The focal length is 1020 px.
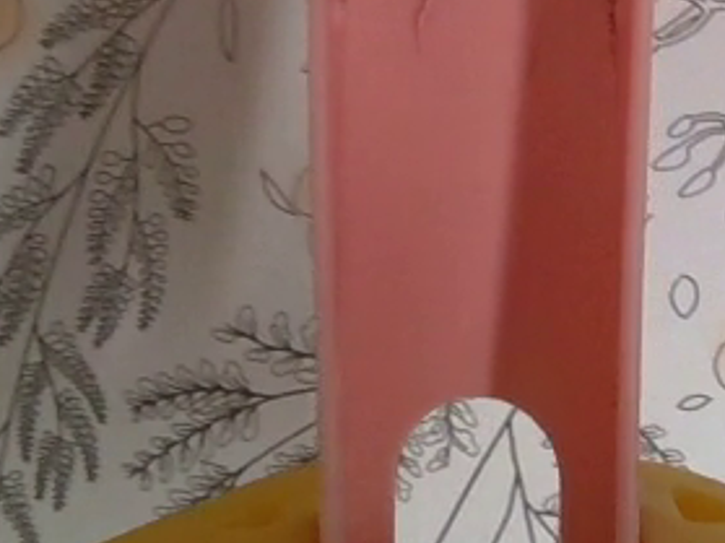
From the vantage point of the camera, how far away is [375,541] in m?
0.08

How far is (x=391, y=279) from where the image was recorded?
7.9 cm

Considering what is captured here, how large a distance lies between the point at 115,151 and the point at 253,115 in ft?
0.07

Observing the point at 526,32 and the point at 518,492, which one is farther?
the point at 518,492

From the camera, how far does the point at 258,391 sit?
0.16 meters

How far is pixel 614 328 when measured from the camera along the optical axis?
0.252ft

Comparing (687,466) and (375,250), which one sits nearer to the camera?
(375,250)

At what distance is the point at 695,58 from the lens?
0.484 ft

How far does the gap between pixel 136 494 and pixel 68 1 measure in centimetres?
7.9

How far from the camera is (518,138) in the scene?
0.257 feet

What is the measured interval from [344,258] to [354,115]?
11mm

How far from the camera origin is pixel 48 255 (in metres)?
0.17

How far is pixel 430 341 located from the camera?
0.08 metres

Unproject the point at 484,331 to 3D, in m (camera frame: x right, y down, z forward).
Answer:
(0.010, 0.005, 0.080)

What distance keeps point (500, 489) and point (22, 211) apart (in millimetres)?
87

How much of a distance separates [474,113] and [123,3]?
9.8 centimetres

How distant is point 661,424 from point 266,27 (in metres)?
0.09

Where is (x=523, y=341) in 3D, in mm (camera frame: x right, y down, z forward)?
(13, 5, 79)

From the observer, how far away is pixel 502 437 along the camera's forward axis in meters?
0.16

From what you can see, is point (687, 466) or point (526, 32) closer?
point (526, 32)

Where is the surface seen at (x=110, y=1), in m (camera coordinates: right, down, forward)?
(-0.040, -0.043, 0.159)
